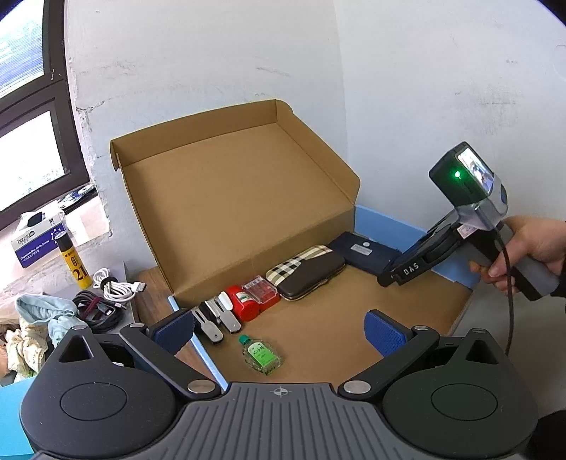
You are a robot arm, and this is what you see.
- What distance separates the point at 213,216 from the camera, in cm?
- 35.7 cm
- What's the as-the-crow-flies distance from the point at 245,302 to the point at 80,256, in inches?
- 13.0 in
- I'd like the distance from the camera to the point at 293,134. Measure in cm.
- 48.1 cm
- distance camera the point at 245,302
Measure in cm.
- 30.4 cm
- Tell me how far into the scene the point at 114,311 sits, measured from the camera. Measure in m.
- 0.273 m
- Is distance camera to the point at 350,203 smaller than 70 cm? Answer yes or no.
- yes
